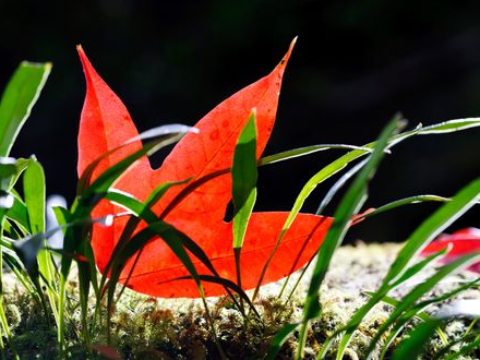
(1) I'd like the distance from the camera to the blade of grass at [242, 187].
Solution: 0.287 metres
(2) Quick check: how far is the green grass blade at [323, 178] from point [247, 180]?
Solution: 0.039 metres
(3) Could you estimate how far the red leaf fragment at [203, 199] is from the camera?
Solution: 0.307 metres
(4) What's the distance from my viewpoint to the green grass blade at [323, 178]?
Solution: 0.316 metres
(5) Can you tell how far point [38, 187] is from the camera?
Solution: 0.287 metres
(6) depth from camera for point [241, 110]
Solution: 0.300 metres
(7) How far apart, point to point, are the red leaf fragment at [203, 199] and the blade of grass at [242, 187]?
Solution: 0.023 metres
